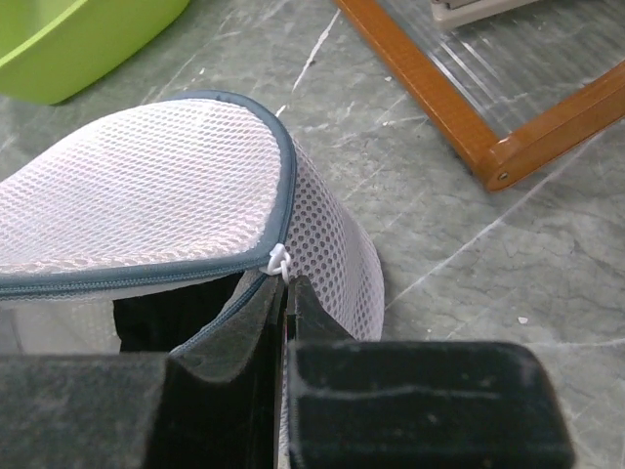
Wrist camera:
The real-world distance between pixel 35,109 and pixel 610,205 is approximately 537 mm.
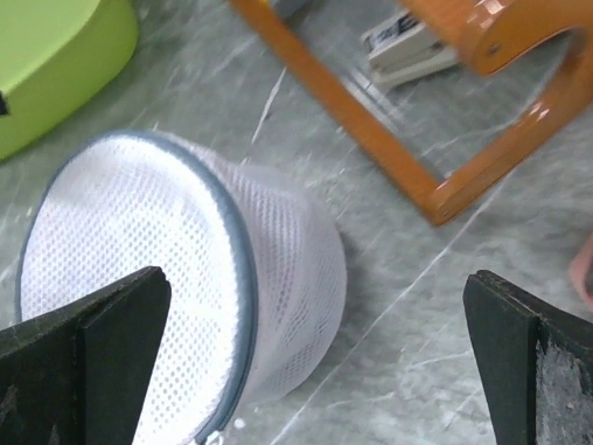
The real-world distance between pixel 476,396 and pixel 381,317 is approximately 78 mm.
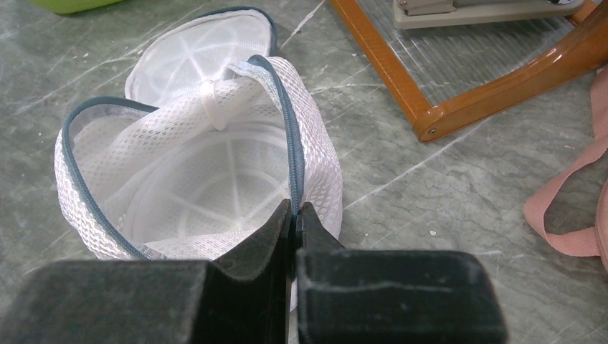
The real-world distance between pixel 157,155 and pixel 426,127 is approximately 185 mm.
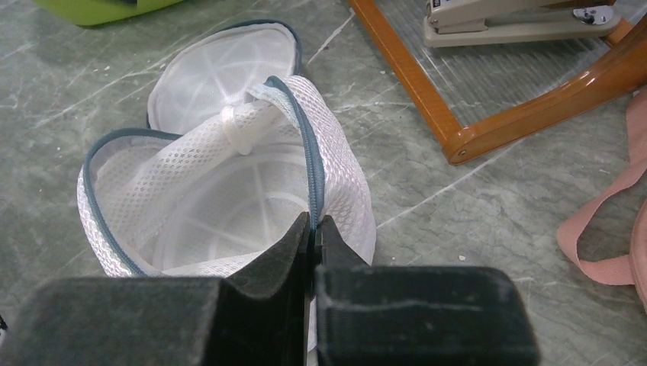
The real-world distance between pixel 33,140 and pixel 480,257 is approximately 430 mm.
